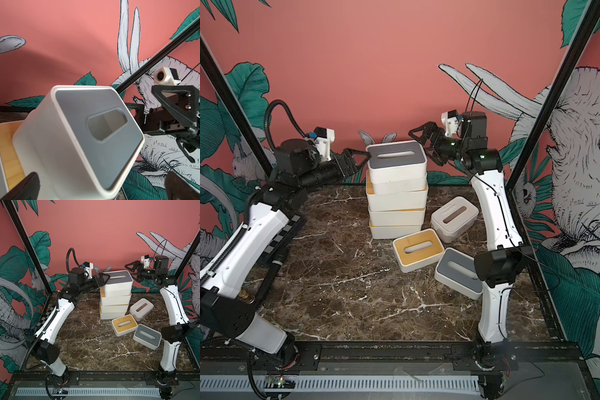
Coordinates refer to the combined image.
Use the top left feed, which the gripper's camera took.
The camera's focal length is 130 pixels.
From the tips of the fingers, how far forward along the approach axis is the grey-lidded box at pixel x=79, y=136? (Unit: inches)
approximately 1.7in
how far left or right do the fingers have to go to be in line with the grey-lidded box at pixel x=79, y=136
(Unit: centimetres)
left 2.2cm
